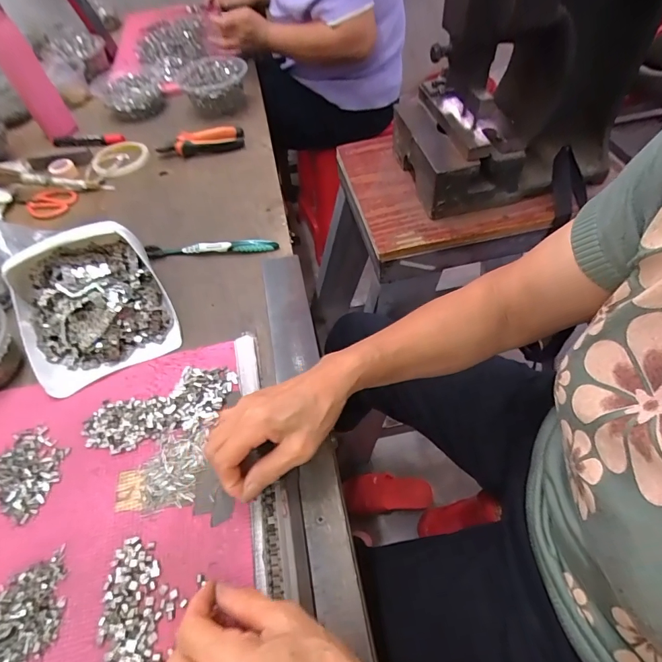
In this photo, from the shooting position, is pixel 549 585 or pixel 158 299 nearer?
pixel 549 585

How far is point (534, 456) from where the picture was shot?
1.455 feet

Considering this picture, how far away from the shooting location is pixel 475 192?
580mm

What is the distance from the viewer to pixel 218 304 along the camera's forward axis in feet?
1.626

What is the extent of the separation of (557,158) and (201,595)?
0.687 metres

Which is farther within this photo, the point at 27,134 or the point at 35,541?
the point at 27,134

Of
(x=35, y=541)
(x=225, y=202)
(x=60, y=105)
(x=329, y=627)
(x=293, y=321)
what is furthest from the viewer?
(x=60, y=105)

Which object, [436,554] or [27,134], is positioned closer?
[436,554]

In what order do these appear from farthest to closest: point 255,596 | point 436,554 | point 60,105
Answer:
1. point 60,105
2. point 436,554
3. point 255,596

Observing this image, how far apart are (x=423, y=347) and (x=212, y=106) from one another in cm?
69.1

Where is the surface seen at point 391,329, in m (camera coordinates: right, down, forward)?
(0.059, -0.002, 0.396)

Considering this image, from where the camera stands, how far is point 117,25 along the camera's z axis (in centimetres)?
117.1

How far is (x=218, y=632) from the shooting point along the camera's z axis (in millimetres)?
241

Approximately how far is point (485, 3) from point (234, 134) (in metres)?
0.442

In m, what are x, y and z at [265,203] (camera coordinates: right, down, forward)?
(-0.099, -0.193, 0.613)

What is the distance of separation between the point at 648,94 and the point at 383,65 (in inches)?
26.20

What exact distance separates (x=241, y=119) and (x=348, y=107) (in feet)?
1.445

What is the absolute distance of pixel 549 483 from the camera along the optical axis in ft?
1.290

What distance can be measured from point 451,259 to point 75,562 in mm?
569

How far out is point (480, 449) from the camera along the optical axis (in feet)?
1.821

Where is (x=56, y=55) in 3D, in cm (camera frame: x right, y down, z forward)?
(-57.5, -57.7, 84.9)

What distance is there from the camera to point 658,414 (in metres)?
0.244

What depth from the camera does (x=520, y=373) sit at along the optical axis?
55.7 centimetres
